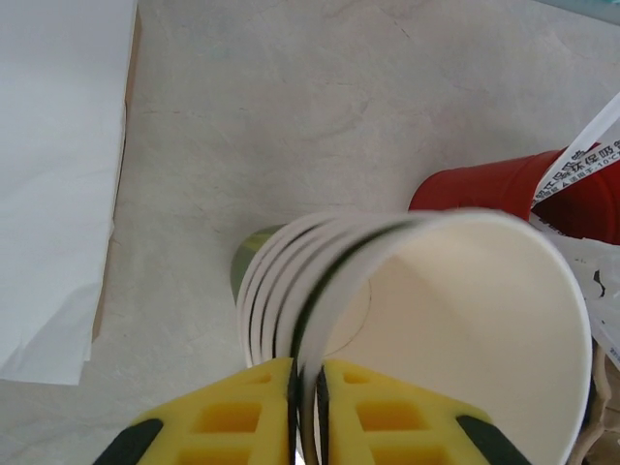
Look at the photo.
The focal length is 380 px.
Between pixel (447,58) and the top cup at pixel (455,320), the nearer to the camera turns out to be the top cup at pixel (455,320).
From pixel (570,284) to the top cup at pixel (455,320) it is 1.9 inches.
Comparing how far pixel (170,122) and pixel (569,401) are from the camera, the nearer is pixel (569,401).
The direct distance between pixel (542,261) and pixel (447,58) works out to 10.4 inches.
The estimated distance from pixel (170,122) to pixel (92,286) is 4.7 inches.
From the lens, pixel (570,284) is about 4.1 inches away.
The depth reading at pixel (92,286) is 7.2 inches.
